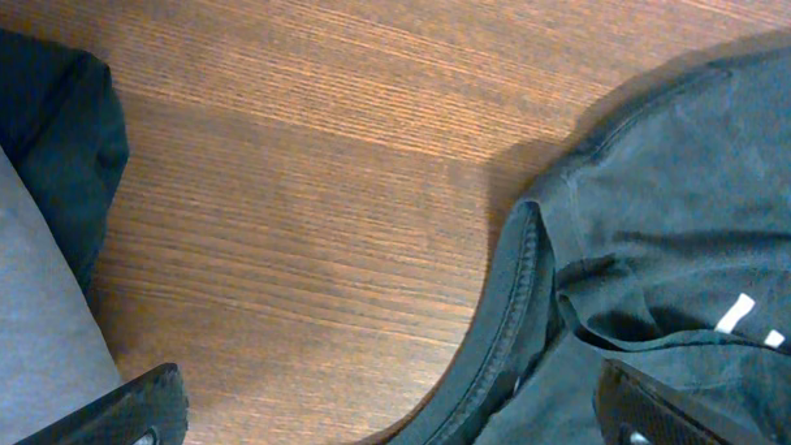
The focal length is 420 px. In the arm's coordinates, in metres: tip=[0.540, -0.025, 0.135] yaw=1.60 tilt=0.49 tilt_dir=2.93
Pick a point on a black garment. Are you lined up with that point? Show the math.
Black garment: pixel (47, 102)
Spot straight below the gripper: (360, 301)
Gap right in the image ≈ -0.131 m
Gap up in the image ≈ 0.087 m
Image right, in the arm's axes = (cos(yaw), sin(yaw)) = (cos(1.60), sin(1.60)) = (-0.029, 1.000)
Image up, in the arm's axes = (-sin(yaw), cos(yaw)) = (-1.000, -0.029)
Move = gap right × image right + gap up × image up = -0.131 × (-0.029, 1.000) + 0.087 × (-1.000, -0.029) = (-0.083, -0.134) m
Goal = tip + move = (0.540, -0.025) + (-0.083, -0.134) = (0.457, -0.159) m
Length of the move = √((-0.083)² + (-0.134)²) = 0.158 m
Lined up (within 0.02 m)? 0.158 ≥ 0.02, so no
